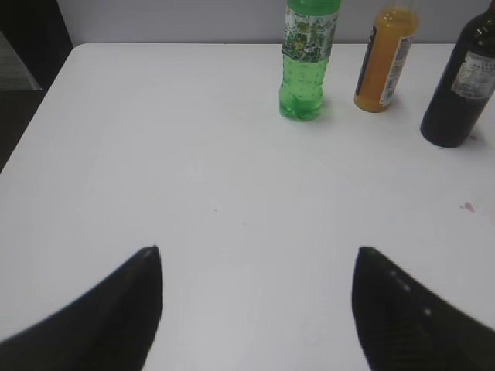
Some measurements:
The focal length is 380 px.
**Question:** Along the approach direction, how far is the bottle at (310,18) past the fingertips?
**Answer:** 0.364 meters

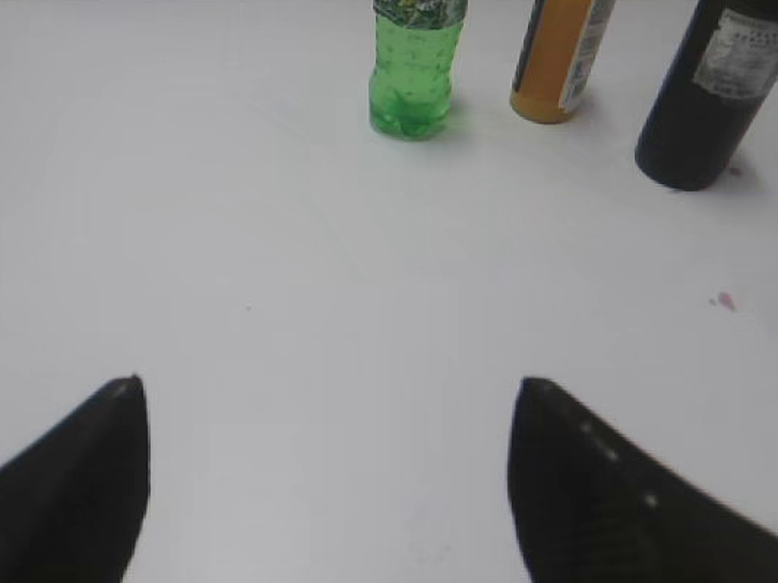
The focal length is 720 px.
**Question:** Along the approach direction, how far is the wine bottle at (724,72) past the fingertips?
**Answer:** 0.333 meters

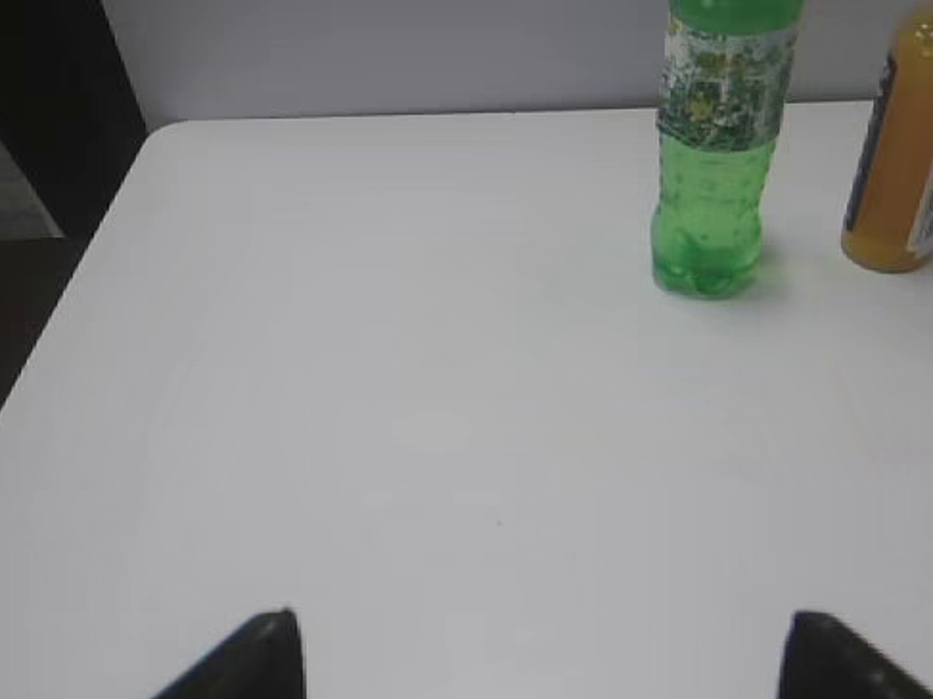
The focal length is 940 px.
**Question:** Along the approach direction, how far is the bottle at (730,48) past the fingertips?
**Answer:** 0.362 meters

